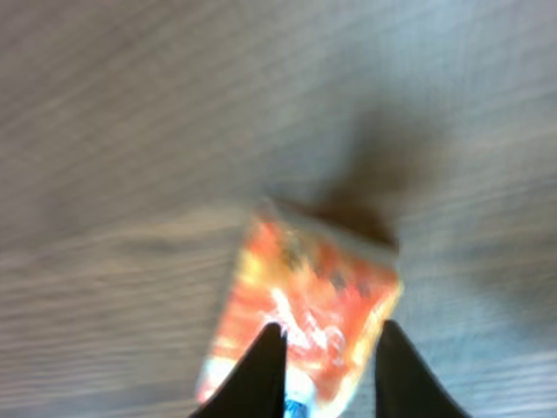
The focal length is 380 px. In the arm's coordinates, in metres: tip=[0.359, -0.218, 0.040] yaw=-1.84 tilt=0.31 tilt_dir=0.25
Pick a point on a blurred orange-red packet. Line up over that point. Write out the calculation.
Blurred orange-red packet: pixel (301, 308)
Going straight down, the gripper lands at: (336, 299)
Offset right in the picture ≈ -0.012 m
Offset up in the picture ≈ -0.005 m
Picture right, in the arm's axes = (cos(yaw), sin(yaw)) = (cos(-1.84), sin(-1.84)) = (-0.266, -0.964)
Picture up, in the arm's axes = (-sin(yaw), cos(yaw)) = (0.964, -0.266)
Move = offset right × picture right + offset up × picture up = -0.012 × (-0.266, -0.964) + (-0.005) × (0.964, -0.266) = (-0.002, 0.013) m
New position = tip + move = (0.359, -0.218) + (-0.002, 0.013) = (0.357, -0.205) m
Distance to move = √((-0.002)² + 0.013²) = 0.013 m
Lined up before the move (within 0.02 m)? 0.013 < 0.02, so yes
